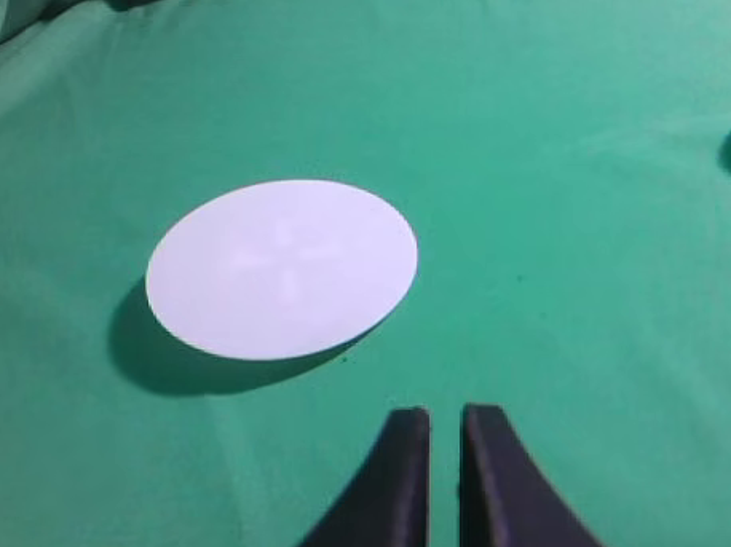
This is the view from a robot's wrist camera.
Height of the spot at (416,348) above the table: 0.0 centimetres
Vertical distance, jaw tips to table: 12.1 centimetres
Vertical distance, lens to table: 22.2 centimetres
